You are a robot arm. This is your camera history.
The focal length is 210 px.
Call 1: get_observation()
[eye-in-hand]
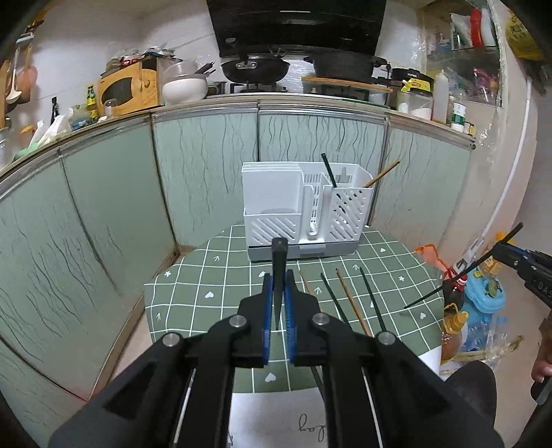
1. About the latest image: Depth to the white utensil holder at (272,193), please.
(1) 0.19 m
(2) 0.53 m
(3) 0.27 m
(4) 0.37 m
4
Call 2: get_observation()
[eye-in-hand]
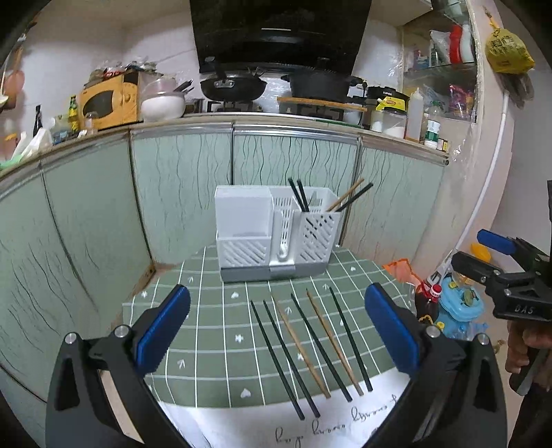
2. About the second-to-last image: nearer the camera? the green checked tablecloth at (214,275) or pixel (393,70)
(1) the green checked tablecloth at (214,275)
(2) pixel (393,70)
1
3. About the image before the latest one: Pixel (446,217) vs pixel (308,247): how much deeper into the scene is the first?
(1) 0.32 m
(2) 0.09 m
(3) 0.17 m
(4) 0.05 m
1
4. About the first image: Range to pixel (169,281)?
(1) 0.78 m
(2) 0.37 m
2
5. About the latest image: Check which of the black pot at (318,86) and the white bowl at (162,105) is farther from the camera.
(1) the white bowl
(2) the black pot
2
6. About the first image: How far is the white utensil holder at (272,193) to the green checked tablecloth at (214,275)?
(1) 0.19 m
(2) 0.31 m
1
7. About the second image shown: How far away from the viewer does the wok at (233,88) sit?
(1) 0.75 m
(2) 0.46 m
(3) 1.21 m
1
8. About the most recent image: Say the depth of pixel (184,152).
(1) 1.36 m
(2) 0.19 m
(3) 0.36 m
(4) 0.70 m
4
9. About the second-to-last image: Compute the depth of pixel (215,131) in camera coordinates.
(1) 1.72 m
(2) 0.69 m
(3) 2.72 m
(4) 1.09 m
2
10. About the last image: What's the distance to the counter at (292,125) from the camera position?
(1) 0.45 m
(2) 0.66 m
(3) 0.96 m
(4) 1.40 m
2
